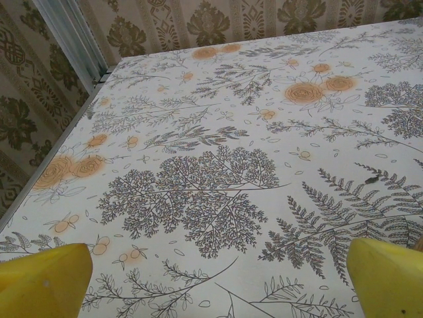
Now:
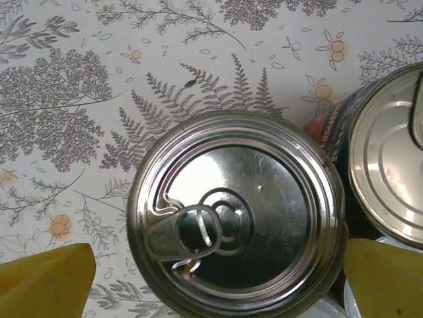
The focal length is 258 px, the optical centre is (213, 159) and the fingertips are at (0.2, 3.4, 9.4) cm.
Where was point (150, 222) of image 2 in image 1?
out of view
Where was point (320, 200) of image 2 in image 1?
out of view
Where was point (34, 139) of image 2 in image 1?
[180, 217]
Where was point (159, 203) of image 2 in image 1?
out of view
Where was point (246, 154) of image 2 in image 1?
out of view
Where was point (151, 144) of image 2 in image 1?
[331, 237]
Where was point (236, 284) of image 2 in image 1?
out of view
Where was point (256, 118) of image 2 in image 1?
out of view
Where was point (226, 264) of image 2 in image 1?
out of view
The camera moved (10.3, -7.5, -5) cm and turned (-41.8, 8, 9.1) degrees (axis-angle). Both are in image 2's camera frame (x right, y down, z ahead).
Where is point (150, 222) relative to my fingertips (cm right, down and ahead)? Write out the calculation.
Same point in image 1: out of view, so can't triangulate
Depth by eye: about 10.2 cm
Right of the camera = (x - centre x) * depth / focal length = (150 - 213) * 10.2 / 258 = -2.5 cm
Down from the camera = (y - centre y) * depth / focal length = (222 - 159) * 10.2 / 258 = 2.5 cm
Offset = (right, down, depth) - fingertips = (-2.5, 2.5, 10.2) - (0.2, 3.4, 9.4) = (-2.7, -0.9, 0.8) cm
Between the fingers? maybe
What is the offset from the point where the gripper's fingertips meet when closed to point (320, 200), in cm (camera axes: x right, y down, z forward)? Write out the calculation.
Same point in image 1: out of view, so can't triangulate
Depth by eye: about 9.8 cm
Right of the camera = (x - centre x) * depth / focal length = (320 - 213) * 9.8 / 258 = 4.1 cm
Down from the camera = (y - centre y) * depth / focal length = (200 - 159) * 9.8 / 258 = 1.6 cm
Offset = (right, down, depth) - fingertips = (4.1, 1.6, 9.8) - (0.2, 3.4, 9.4) = (3.9, -1.8, 0.4) cm
Between the fingers? maybe
